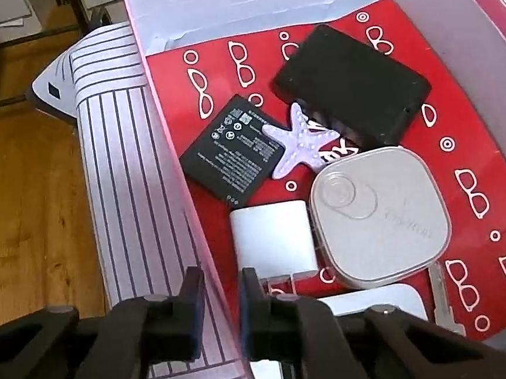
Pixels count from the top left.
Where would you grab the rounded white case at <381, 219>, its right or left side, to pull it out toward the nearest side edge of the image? right
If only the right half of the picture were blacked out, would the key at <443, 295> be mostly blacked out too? yes
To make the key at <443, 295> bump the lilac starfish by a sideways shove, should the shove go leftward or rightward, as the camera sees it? leftward
